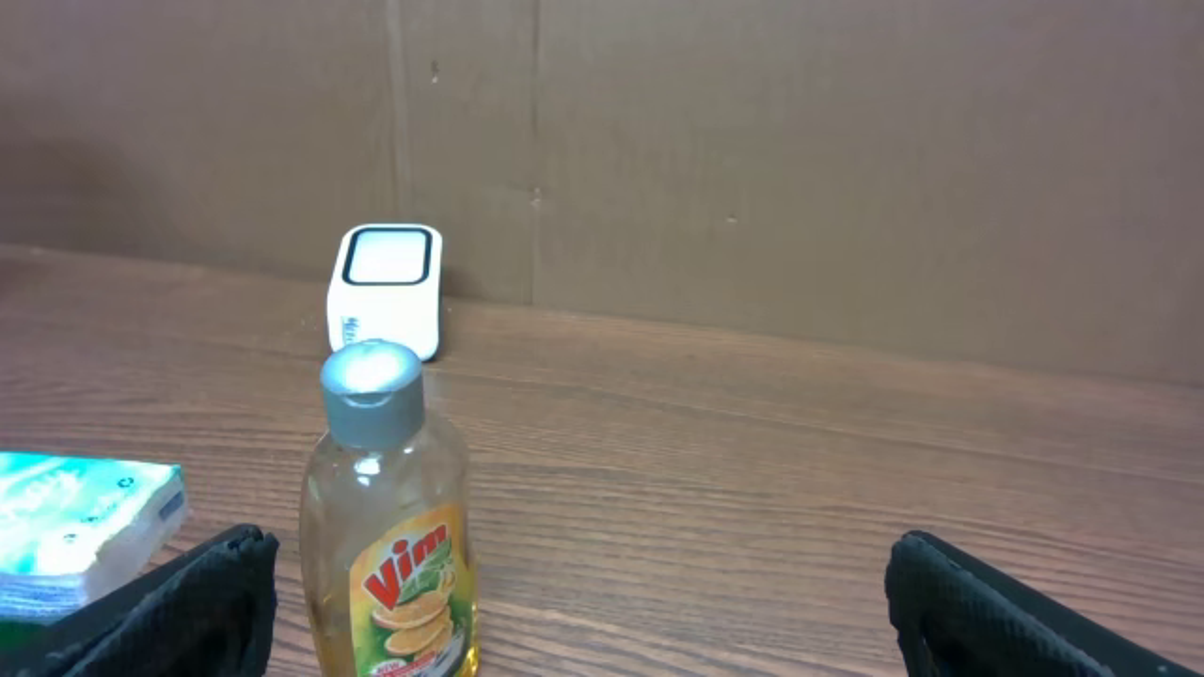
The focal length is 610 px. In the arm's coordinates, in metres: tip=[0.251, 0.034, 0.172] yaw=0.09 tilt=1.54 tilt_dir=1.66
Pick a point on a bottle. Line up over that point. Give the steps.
Bottle: pixel (386, 555)
Going straight down, the gripper lands: below the image
Gap right in the image: about -0.067 m
Gap up in the image: about 0.080 m
Image right, in the arm's axes = (cos(yaw), sin(yaw)) = (cos(0.09), sin(0.09)) = (0.996, 0.090)
Image up, in the arm's axes = (-sin(yaw), cos(yaw)) = (-0.090, 0.996)
Move = gap right * image right + gap up * image up = -0.067 * (0.996, 0.090) + 0.080 * (-0.090, 0.996) = (-0.074, 0.074) m
New position = tip + move = (0.251, 0.034) + (-0.074, 0.074) = (0.177, 0.108) m
Length of the move = sqrt((-0.074)^2 + 0.074^2) = 0.105 m
Lined up to begin with (within 0.02 m)? 0.105 >= 0.02, so no
